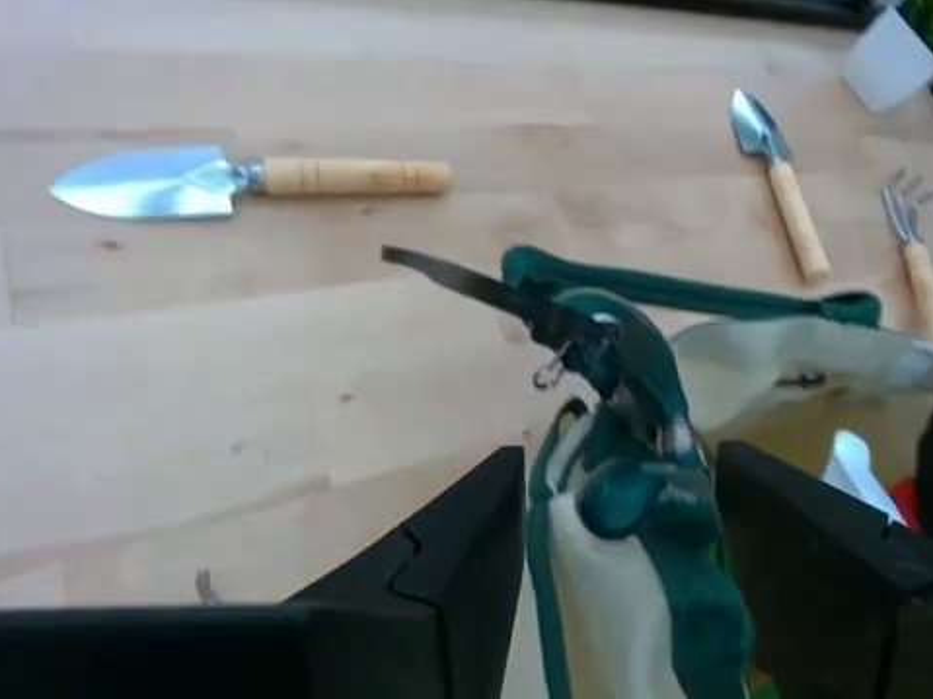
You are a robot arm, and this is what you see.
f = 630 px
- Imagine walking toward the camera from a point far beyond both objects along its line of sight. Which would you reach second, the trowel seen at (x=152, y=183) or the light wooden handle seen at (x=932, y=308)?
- The trowel
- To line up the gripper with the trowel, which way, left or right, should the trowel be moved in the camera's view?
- Right
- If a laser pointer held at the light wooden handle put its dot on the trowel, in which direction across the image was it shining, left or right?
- Left
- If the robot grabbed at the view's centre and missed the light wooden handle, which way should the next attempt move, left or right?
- Right
